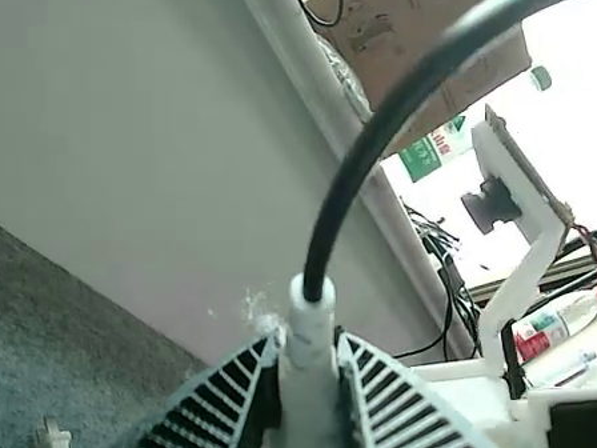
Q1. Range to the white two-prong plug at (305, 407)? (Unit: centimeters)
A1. The estimated depth of the white two-prong plug at (305, 407) from the camera is 11.8 cm.

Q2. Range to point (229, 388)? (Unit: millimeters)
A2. Point (229, 388) sits 110 mm from the camera.

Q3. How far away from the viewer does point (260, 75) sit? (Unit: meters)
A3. Point (260, 75) lies at roughly 0.447 m from the camera.

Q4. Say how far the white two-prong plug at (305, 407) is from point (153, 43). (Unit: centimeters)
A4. As the crow flies, the white two-prong plug at (305, 407) to point (153, 43) is 34.3 cm.

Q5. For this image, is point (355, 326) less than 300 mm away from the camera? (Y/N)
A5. N

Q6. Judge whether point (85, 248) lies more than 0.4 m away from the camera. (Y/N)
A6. Y

